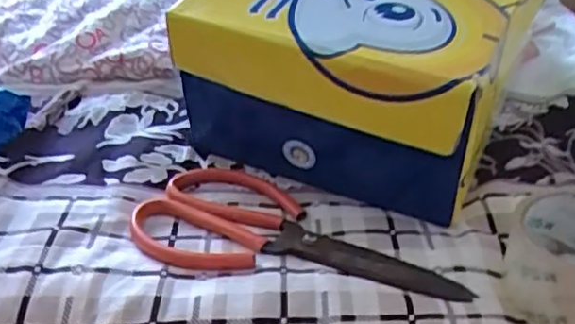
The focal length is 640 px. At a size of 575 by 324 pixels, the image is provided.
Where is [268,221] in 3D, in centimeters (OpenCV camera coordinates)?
(-1.3, 4.1, 44.4)

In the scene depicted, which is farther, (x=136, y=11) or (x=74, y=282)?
(x=136, y=11)

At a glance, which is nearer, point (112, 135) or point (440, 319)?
point (440, 319)

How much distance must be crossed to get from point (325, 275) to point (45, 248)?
174 millimetres

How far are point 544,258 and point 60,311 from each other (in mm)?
276

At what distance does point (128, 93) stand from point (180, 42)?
0.129m

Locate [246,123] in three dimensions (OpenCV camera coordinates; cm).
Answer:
(-3.1, -3.0, 50.3)

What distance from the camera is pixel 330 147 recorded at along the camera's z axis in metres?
0.450

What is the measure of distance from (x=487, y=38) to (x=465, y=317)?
18.2 centimetres

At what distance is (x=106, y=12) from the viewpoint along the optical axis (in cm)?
66.3

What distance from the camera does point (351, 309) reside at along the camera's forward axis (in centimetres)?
37.2

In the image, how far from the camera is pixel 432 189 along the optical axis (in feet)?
1.415

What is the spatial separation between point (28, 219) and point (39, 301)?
0.260 feet

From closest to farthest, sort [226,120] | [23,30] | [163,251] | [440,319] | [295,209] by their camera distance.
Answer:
[440,319] → [163,251] → [295,209] → [226,120] → [23,30]

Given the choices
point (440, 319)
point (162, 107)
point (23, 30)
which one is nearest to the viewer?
point (440, 319)

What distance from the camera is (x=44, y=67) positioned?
60.8 cm

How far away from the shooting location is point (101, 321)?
370mm

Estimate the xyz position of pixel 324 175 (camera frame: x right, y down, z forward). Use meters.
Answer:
(0.028, 0.010, 0.482)

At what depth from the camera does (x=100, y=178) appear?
484 millimetres

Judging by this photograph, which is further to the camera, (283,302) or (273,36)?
(273,36)

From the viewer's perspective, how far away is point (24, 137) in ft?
1.693

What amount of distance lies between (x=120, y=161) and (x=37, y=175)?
0.194 ft

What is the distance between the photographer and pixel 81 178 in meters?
0.482
